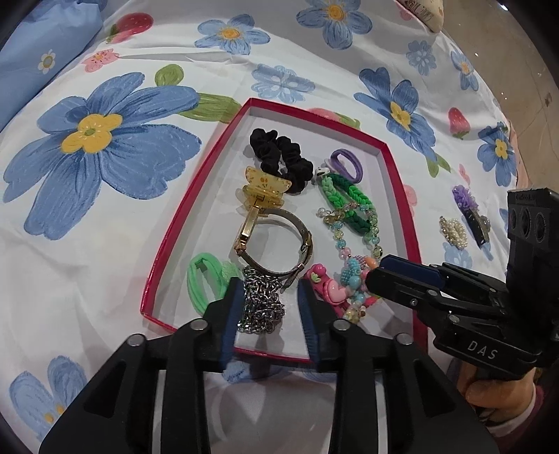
From the lens, the spot at (270, 171) is about 8 inches away.
From the lens, the spot at (153, 332) is about 5 inches away.
From the lens, the spot at (286, 86) is about 12 inches away.
From the lens, the spot at (349, 339) is about 3 inches away.
From the lens, the spot at (218, 389) is about 4 inches away.
From the lens, the spot at (285, 93) is about 12 inches away.
